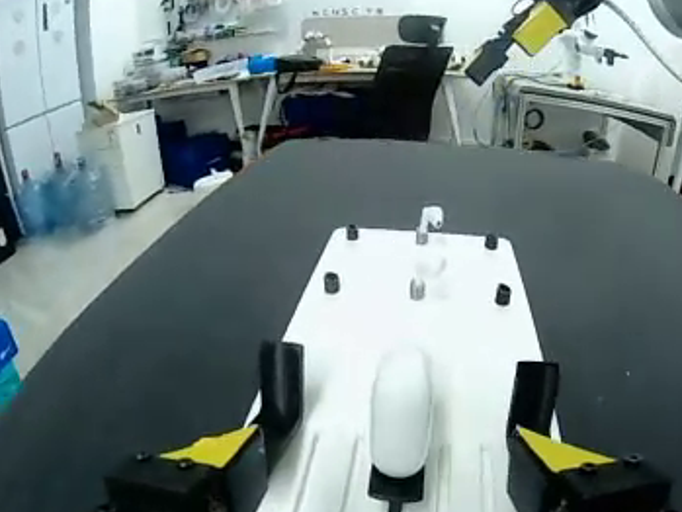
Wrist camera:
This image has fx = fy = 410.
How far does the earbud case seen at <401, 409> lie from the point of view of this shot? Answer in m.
Maybe 0.14 m.
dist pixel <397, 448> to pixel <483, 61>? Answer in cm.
~32 cm
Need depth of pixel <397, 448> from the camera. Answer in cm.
Close to 14 cm.
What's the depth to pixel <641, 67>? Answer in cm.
I'd estimate 219 cm.
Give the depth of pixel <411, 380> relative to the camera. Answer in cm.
Pixel <411, 380> sits about 15 cm away.
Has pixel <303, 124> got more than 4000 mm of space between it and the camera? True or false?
False
